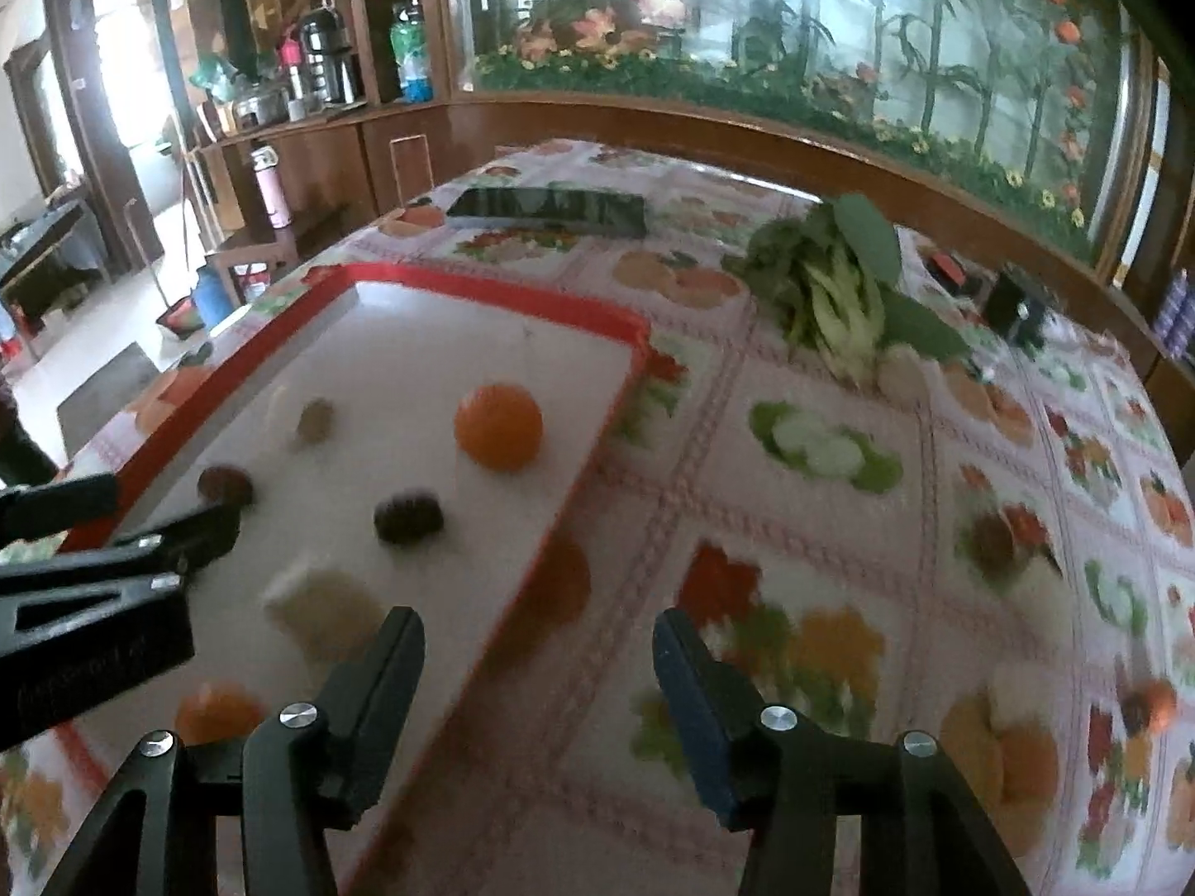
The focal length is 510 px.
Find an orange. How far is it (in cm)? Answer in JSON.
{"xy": [497, 422], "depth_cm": 19.6}
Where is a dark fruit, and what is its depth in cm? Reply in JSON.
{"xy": [405, 519], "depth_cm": 18.3}
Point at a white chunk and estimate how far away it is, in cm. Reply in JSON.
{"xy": [331, 616], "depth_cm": 14.4}
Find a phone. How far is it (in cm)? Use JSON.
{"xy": [607, 213], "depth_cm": 36.3}
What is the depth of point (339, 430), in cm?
23.2
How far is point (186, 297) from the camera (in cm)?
174.0
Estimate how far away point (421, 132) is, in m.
1.108
